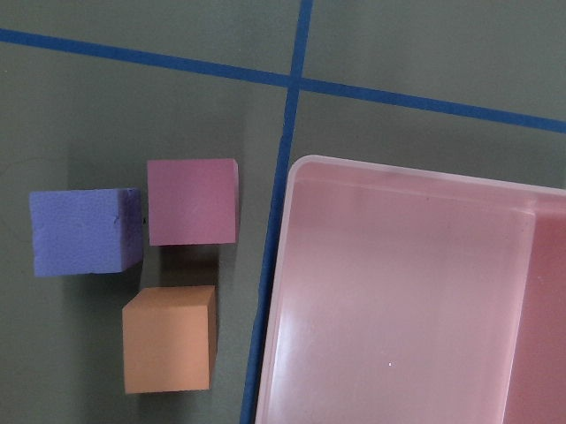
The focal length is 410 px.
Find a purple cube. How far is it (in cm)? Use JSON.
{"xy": [87, 230], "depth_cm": 28.0}
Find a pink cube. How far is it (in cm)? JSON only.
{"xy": [193, 192], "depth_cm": 28.4}
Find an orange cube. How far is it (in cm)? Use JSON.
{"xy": [168, 321], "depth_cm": 28.7}
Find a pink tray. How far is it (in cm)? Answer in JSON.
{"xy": [419, 298], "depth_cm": 35.7}
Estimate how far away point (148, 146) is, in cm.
33.7
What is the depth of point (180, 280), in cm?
34.5
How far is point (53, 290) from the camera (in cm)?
33.7
